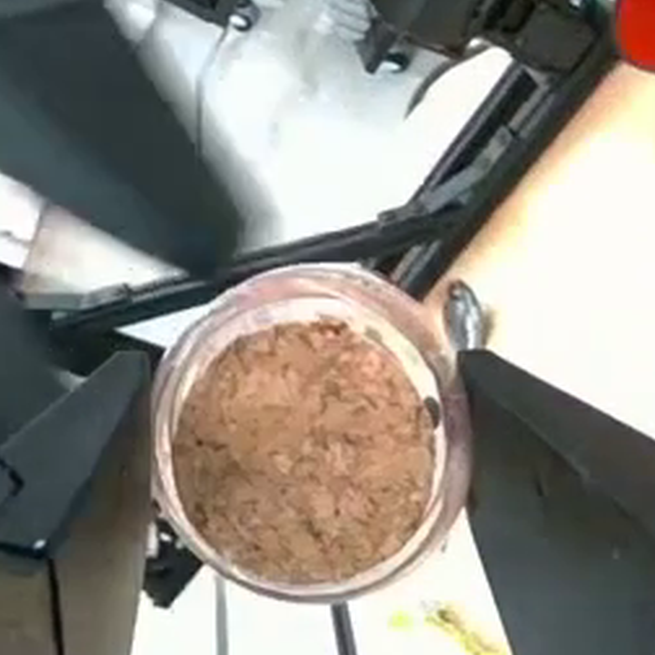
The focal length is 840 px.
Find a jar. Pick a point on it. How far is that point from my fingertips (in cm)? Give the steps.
Where the fingertips would meet: pixel (302, 385), depth ≈ 10.9 cm
Jar: pixel (300, 292), depth ≈ 9.8 cm
Ahead = object depth - fingertip depth = 9.8 - 10.9 = -1.1 cm
Right of the fingertips ≈ -0.1 cm
Down from the fingertips ≈ -1.3 cm
Straight-line distance = √(ahead² + right² + down²) = √((-1.1)² + (-0.1)² + (-1.3)²) = 1.7 cm
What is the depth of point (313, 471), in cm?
9.4
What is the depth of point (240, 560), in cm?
9.4
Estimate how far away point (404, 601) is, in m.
0.519
